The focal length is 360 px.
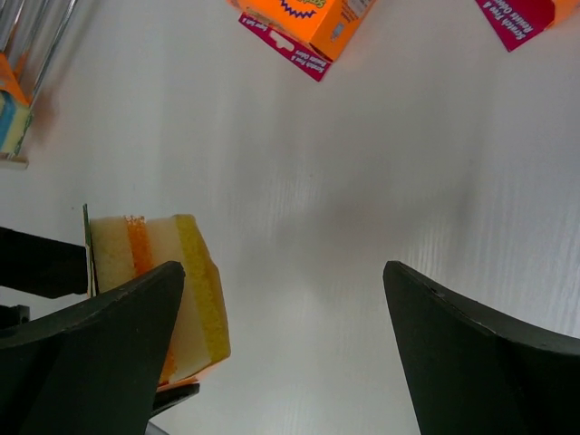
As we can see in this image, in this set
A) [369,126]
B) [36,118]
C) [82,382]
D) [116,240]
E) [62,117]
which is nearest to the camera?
[82,382]

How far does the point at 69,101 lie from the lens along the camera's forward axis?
44.5cm

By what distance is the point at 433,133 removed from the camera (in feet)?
0.759

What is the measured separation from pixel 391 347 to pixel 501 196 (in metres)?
0.128

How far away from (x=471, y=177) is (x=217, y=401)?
1.017 ft

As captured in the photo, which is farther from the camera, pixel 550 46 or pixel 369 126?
pixel 369 126

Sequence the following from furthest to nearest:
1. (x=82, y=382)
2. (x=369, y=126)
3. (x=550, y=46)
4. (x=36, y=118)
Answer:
1. (x=36, y=118)
2. (x=369, y=126)
3. (x=550, y=46)
4. (x=82, y=382)

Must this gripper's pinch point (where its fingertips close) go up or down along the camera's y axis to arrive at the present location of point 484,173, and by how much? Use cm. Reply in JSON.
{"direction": "up", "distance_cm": 4.9}

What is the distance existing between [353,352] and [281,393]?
86 millimetres

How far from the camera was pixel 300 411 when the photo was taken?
30.3 cm

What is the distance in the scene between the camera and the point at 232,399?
34.3 centimetres

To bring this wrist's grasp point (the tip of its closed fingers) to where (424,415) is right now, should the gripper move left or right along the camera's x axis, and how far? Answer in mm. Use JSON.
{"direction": "right", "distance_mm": 44}

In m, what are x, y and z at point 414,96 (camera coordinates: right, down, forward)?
(0.083, -0.083, 0.235)

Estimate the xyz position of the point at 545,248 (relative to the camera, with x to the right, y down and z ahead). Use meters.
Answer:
(0.149, 0.017, 0.205)

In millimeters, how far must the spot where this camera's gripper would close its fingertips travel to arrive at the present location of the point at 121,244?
72

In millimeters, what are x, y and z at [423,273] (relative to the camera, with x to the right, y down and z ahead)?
(91, 36, 242)

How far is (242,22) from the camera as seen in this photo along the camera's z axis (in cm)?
30.0

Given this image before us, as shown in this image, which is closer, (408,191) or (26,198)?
(408,191)

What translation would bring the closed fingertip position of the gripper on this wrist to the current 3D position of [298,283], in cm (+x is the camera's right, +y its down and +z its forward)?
(1.1, 3.2, 14.5)

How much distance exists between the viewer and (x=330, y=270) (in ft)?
0.911

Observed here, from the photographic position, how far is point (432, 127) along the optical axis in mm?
231

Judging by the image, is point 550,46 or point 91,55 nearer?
point 550,46

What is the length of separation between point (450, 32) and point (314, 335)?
238 millimetres

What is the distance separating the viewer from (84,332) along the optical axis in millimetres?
82

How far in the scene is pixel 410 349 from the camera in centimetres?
11.8

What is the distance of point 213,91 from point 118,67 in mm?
147

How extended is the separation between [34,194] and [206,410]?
396 millimetres
